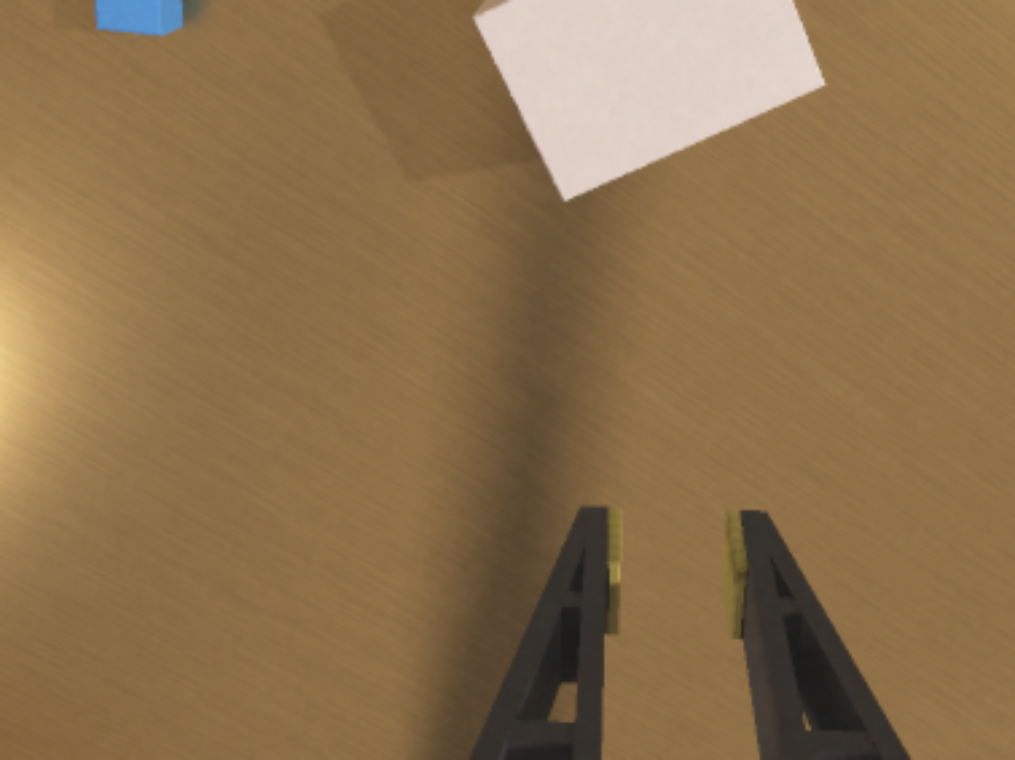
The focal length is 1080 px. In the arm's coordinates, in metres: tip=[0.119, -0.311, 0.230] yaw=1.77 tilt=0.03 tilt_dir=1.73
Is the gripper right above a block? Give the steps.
Block: at (651, 38)
Where the gripper would land: (631, 183)
Error right in the image: about 0.002 m
Error up in the image: about 0.054 m
Image right, in the arm's axes = (cos(yaw), sin(yaw)) = (cos(1.77), sin(1.77)) = (-0.198, 0.980)
Image up, in the arm's axes = (-sin(yaw), cos(yaw)) = (-0.980, -0.198)
Move = error right * image right + error up * image up = 0.002 * (-0.198, 0.980) + 0.054 * (-0.980, -0.198) = (-0.053, -0.009) m
New position = tip + move = (0.119, -0.311) + (-0.053, -0.009) = (0.066, -0.320) m
Distance to move = sqrt((-0.053)^2 + (-0.009)^2) = 0.054 m
Lined up (within 0.02 m)? 0.054 >= 0.02, so no
